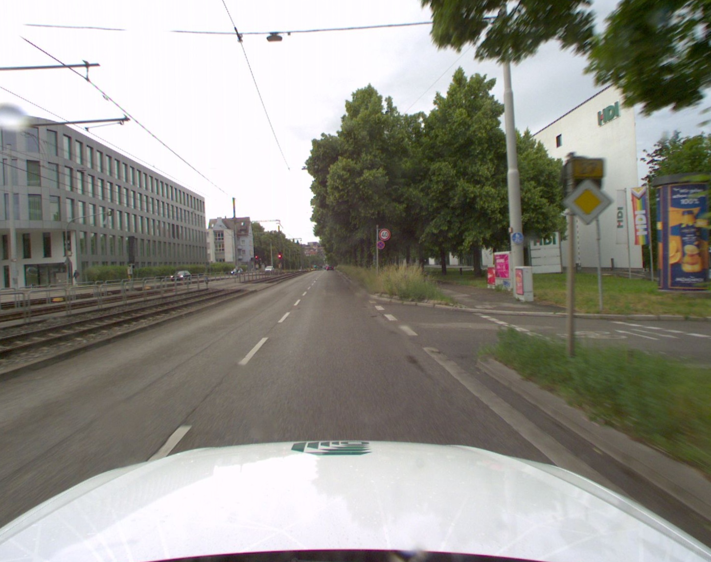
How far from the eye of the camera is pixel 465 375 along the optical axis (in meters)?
6.54

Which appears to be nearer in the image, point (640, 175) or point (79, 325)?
point (79, 325)

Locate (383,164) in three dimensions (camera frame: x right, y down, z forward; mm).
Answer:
(1624, -7134, 29167)

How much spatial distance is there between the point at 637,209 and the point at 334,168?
22.1 m

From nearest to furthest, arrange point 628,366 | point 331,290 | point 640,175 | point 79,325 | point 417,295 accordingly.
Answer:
point 628,366 < point 79,325 < point 417,295 < point 331,290 < point 640,175

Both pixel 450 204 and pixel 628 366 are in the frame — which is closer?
pixel 628 366

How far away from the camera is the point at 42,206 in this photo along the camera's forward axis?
156ft

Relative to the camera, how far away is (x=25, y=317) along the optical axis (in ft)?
50.8

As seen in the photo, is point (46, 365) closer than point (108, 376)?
No

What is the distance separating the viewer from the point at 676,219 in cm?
1610

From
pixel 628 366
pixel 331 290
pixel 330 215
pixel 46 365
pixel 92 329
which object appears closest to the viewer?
pixel 628 366

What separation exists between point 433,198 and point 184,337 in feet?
73.1

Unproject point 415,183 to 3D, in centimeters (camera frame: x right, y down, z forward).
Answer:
(393, -653, 3221)

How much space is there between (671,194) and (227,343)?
15.0 meters

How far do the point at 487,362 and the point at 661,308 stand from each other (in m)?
10.1

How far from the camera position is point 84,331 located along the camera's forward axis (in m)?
12.0

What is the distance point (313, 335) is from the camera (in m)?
10.5

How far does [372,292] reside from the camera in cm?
2357

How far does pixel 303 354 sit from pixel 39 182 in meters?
51.7

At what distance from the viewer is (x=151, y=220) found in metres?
76.3

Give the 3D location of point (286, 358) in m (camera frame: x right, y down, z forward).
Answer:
(-1.19, 1.27, 7.90)

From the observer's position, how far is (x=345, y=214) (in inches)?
1520

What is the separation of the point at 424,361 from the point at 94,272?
4812 cm
